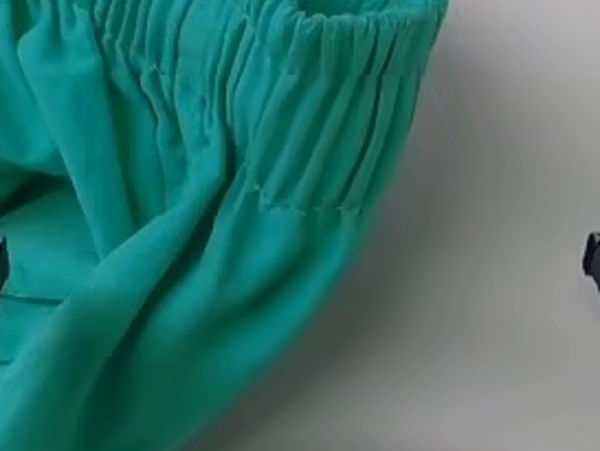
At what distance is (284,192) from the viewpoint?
10.6 cm

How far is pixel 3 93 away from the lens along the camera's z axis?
128 mm

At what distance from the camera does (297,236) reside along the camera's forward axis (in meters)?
0.107

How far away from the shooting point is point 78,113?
0.383 ft

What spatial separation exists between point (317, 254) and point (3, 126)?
53mm

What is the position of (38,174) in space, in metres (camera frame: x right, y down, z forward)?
(-0.041, -0.008, 0.134)

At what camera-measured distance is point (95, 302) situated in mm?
104

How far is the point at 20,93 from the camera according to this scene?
12.7cm

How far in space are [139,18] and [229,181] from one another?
2.5cm

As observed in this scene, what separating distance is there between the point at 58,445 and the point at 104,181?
35 mm

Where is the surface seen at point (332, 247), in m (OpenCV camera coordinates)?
(0.004, 0.003, 0.111)

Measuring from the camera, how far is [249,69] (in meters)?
0.103

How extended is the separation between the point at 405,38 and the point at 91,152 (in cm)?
4.4

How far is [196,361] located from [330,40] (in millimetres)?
43

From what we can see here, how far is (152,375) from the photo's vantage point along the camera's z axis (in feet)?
0.358

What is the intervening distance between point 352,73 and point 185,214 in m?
0.026

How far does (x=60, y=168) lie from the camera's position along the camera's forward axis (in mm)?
125

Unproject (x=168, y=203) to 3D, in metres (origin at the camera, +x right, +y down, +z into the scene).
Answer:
(-0.018, -0.003, 0.115)
